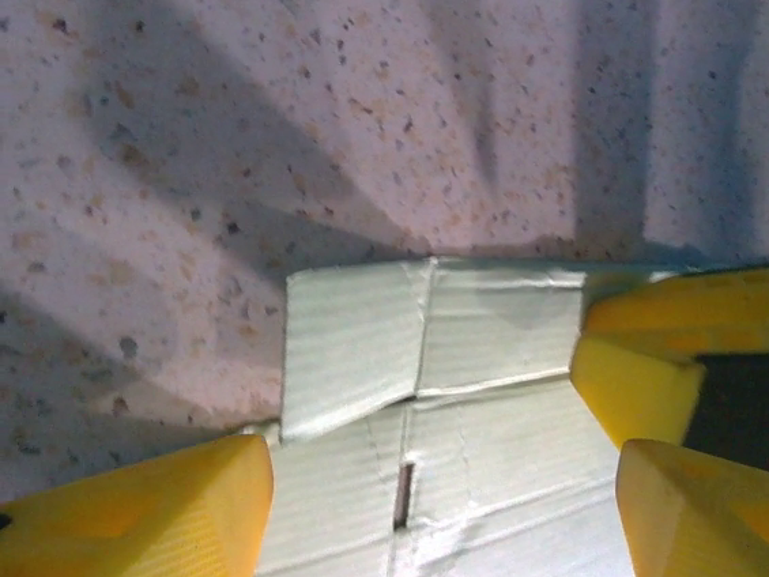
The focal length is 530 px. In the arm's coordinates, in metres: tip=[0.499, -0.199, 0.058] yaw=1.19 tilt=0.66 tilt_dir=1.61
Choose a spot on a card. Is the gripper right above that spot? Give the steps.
Card: pixel (436, 408)
Where the gripper would land: (349, 390)
Gap right in the image ≈ 0.025 m
Gap up in the image ≈ -0.012 m
Image right, in the arm's axes = (cos(yaw), sin(yaw)) = (cos(1.19), sin(1.19)) = (0.372, 0.928)
Image up, in the arm's axes = (-sin(yaw), cos(yaw)) = (-0.928, 0.372)
Move = gap right × image right + gap up × image up = 0.025 × (0.372, 0.928) + (-0.012) × (-0.928, 0.372) = (0.020, 0.019) m
Target = tip + move = (0.499, -0.199) + (0.020, 0.019) = (0.519, -0.180) m
Distance to move = √(0.020² + 0.019²) = 0.028 m
Lined up (within 0.02 m)? 0.028 ≥ 0.02, so no
